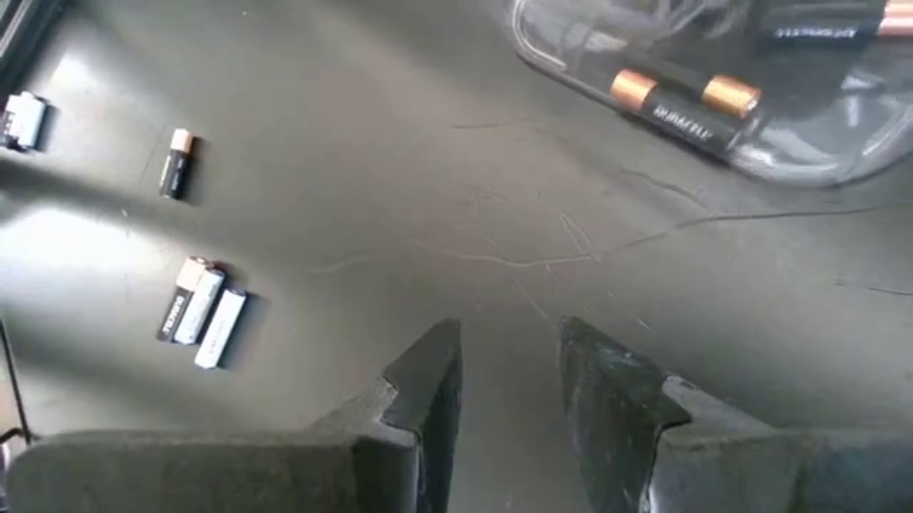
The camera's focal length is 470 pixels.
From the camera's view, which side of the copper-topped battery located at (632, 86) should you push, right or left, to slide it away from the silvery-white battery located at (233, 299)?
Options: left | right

left

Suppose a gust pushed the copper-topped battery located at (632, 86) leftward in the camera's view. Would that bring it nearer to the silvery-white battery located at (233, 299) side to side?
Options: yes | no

yes

